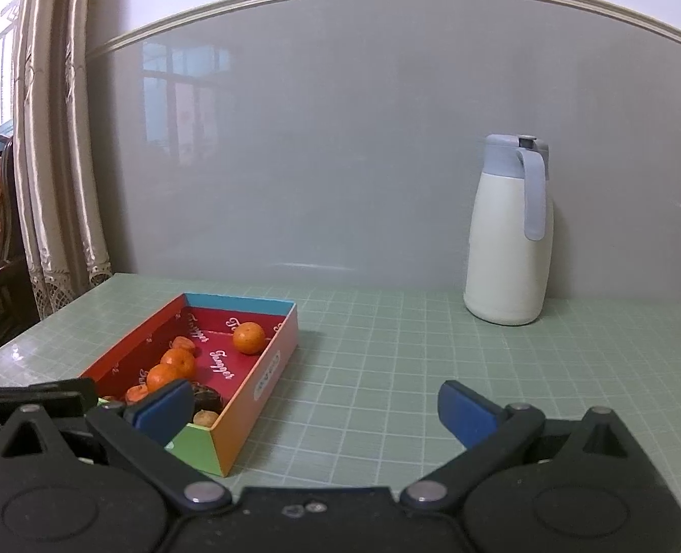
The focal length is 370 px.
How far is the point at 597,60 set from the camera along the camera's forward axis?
44.5 cm

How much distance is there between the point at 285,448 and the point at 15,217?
0.880 m

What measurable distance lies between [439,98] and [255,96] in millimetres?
311

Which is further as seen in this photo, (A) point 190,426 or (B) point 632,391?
(B) point 632,391

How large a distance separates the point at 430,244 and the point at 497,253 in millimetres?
153

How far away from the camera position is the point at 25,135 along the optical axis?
0.553 metres

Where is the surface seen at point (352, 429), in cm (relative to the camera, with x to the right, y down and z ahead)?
(1.3, 14.1, 32.9)

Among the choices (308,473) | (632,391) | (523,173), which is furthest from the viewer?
(523,173)

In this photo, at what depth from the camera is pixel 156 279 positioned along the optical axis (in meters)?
0.693

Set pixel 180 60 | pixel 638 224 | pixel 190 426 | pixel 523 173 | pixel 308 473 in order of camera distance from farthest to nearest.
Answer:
pixel 180 60 > pixel 638 224 > pixel 523 173 > pixel 308 473 > pixel 190 426

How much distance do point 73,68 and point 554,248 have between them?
100.2cm

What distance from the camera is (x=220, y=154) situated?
647mm

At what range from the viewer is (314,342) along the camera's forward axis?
0.476 m

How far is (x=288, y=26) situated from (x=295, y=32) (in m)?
0.019

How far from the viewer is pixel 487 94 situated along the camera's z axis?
20.33 inches

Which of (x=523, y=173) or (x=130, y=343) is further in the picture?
(x=523, y=173)

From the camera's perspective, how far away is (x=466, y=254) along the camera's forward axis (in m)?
0.606

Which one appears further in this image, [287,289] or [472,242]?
[287,289]

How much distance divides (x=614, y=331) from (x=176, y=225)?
0.817m

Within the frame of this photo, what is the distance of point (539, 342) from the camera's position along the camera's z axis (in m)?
0.459

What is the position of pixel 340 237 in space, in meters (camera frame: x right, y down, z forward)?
(0.001, -0.067, 0.647)

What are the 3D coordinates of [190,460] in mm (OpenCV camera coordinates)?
(-121, 150, 264)

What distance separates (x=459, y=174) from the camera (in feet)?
1.866
